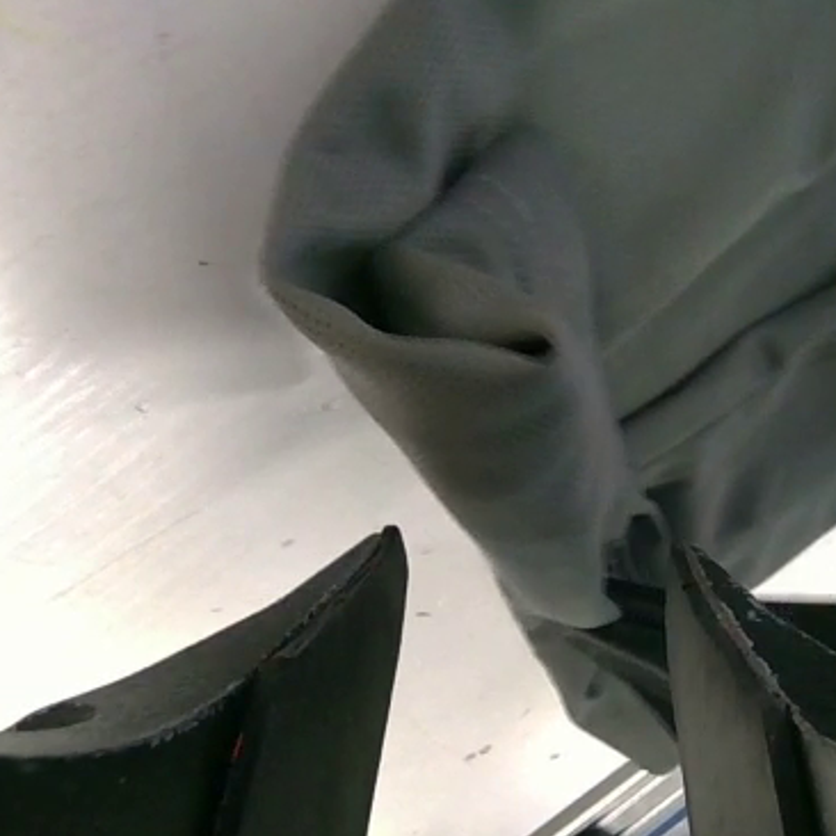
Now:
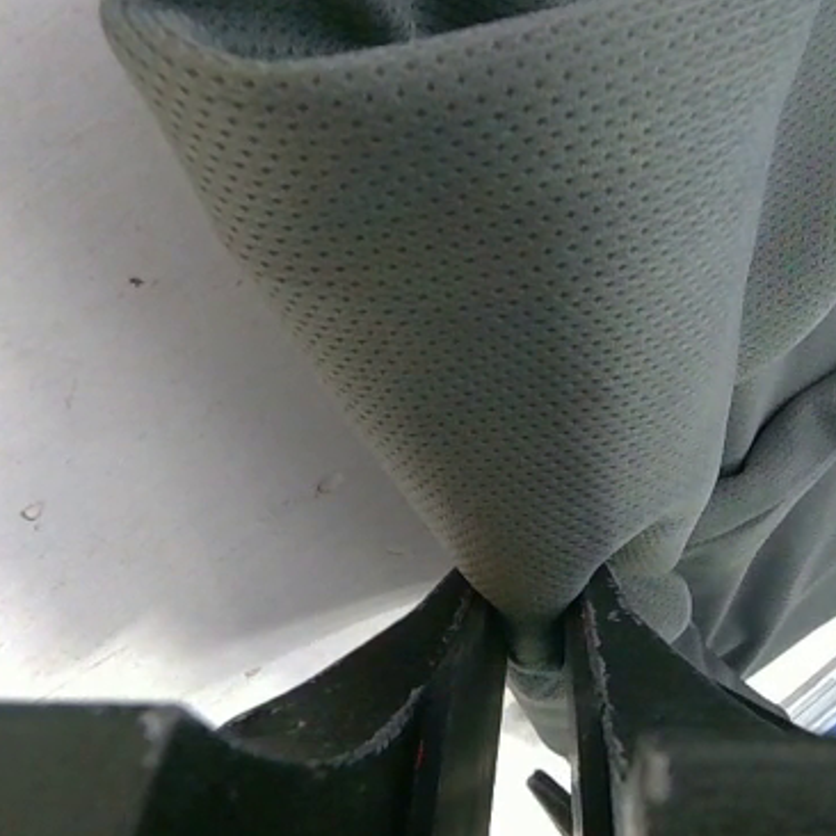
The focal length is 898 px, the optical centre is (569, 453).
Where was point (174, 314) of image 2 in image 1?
[230, 283]
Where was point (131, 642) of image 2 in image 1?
[206, 506]
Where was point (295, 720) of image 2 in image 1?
on the gripper
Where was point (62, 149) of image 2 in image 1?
[167, 187]
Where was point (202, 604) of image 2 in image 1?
[252, 483]
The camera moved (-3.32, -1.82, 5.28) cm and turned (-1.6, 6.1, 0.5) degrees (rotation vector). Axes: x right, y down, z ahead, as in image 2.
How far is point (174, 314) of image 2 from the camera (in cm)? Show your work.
Same point in image 1: (230, 283)
Lens distortion: small
Without the rotation = (230, 283) rotated by (1.6, -6.1, -0.5) degrees = (112, 252)
Parallax in x = 112 - 174 = -62 px
Pixels from centre = 112 - 569 = -457 px
Depth = (focal length * move right - pixels from centre * move ahead) / parallax = (898 * (-3.32) - (-457) * 5.28) / (-62) = (-2981.36 - (-2412.96)) / (-62) = -568.4 / (-62) = 9.2 cm
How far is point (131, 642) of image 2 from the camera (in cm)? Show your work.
Same point in image 1: (206, 506)
Lens distortion: small
Without the rotation = (206, 506) rotated by (1.6, -6.1, -0.5) degrees = (90, 487)
Parallax in y = 487 - 642 = -155 px
Pixels from centre = 487 - 453 = 34 px
Depth = (focal length * move down - pixels from centre * move ahead) / parallax = (898 * (-1.82) - 34 * 5.28) / (-155) = (-1634.36 - 179.52) / (-155) = -1813.88 / (-155) = 11.7 cm
